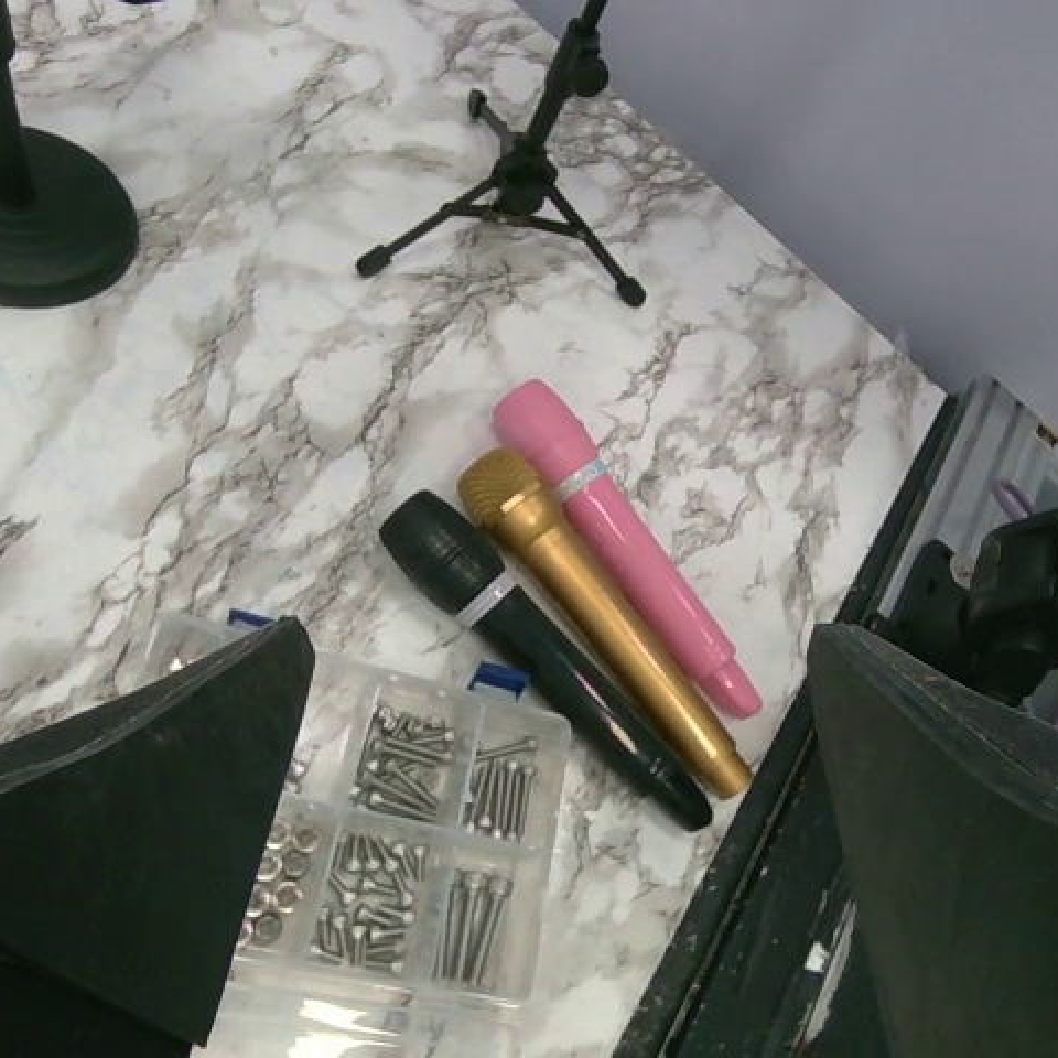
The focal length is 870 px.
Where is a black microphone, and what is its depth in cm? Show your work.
Pixel: (435, 545)
Opposite edges: (401, 505), (688, 830)
Apparent size = √((688 - 401)² + (830 - 505)²) = 434 px
Physical size ≈ 23.2 cm
Distance from the camera = focal length × physical size / apparent size = 870 × 23.2 / 434 = 46.5 cm
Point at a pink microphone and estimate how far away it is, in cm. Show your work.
Pixel: (534, 419)
Opposite edges: (511, 393), (760, 706)
Apparent size = √((760 - 511)² + (706 - 393)²) = 400 px
Physical size ≈ 23.3 cm
Distance from the camera = focal length × physical size / apparent size = 870 × 23.3 / 400 = 50.7 cm
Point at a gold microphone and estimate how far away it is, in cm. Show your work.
Pixel: (503, 494)
Opposite edges: (476, 462), (751, 778)
Apparent size = √((751 - 476)² + (778 - 462)²) = 419 px
Physical size ≈ 23.3 cm
Distance from the camera = focal length × physical size / apparent size = 870 × 23.3 / 419 = 48.4 cm
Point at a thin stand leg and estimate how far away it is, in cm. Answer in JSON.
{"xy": [382, 254], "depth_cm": 52.9}
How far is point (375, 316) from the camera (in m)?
0.53
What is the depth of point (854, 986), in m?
0.48
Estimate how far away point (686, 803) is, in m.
0.46
